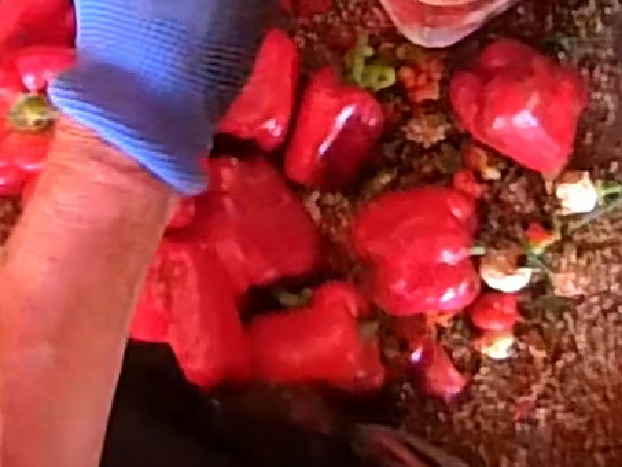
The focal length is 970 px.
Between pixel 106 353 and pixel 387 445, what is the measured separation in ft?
1.472

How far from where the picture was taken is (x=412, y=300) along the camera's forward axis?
2.434 ft

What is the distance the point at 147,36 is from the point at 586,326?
59.7cm

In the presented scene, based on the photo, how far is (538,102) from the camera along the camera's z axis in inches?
28.02

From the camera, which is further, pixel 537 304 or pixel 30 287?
pixel 537 304

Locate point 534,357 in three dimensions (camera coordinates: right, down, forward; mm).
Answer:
(181, 99, 790)

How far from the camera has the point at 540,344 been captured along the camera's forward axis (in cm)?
80.5

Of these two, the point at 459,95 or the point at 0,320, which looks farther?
the point at 459,95

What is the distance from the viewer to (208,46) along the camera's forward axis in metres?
0.283

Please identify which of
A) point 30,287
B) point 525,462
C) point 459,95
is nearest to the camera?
point 30,287

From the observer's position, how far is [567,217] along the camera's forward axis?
0.787 metres

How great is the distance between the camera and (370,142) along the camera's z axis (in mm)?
778

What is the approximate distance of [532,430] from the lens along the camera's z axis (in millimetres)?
809

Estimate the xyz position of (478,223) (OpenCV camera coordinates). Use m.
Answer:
(0.134, -0.009, 0.775)

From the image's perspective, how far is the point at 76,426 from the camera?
322 millimetres

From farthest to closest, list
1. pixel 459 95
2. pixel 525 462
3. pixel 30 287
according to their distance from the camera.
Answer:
pixel 525 462
pixel 459 95
pixel 30 287

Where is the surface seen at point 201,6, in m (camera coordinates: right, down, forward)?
(-0.032, -0.066, 0.277)

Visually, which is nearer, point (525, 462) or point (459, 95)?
point (459, 95)

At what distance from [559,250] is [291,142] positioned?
0.231 metres

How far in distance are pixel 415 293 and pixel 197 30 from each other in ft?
1.593

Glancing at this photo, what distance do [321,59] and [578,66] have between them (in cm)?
21.5

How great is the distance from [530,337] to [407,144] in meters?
0.185

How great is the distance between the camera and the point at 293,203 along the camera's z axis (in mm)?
806
